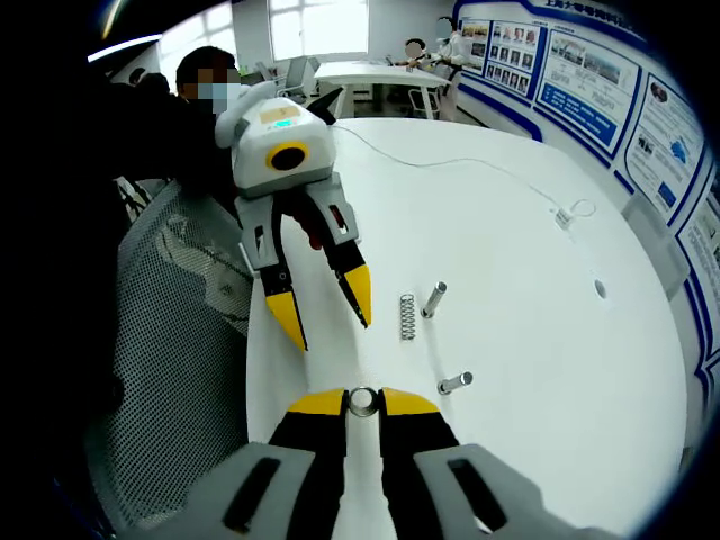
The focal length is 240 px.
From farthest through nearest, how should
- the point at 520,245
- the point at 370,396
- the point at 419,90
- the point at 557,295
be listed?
the point at 419,90 → the point at 520,245 → the point at 557,295 → the point at 370,396

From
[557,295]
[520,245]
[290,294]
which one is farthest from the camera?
[520,245]

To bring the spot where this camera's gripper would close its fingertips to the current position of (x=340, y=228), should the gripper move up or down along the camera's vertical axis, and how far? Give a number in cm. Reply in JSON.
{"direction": "up", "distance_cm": 10.0}

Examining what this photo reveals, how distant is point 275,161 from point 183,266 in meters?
0.189

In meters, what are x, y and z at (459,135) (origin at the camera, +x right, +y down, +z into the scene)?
(0.288, -0.432, 0.583)

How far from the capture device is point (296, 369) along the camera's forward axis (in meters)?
0.231

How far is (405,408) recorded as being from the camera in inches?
3.27

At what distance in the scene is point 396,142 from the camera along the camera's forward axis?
52.1 cm

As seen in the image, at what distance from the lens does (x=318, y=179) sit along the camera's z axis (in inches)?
7.01

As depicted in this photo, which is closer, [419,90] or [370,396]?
[370,396]

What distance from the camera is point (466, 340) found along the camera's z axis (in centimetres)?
24.9

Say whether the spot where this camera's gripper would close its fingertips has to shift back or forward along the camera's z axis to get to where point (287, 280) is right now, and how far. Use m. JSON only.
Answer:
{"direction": "forward", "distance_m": 0.042}

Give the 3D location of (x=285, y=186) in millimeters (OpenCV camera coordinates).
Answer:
(-61, -71, 167)

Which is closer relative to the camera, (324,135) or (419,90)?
(324,135)

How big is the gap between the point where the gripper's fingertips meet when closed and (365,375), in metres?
0.110

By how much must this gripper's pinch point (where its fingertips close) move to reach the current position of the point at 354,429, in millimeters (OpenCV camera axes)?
(-13, 85, 72)

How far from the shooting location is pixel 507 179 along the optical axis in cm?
45.2

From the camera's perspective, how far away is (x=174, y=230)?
0.693 feet

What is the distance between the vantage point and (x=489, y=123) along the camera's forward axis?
96.61 inches

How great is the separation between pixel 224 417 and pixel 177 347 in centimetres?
9.8

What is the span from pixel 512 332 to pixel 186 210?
436 mm

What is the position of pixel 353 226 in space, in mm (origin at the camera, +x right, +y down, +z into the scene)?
(-8, -41, 186)

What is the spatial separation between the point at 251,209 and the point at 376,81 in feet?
6.674

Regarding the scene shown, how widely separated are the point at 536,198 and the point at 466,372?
1.562 feet

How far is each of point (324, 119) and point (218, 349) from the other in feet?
2.092

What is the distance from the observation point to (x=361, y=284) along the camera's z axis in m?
0.182

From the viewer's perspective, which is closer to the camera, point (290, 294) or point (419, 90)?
point (290, 294)
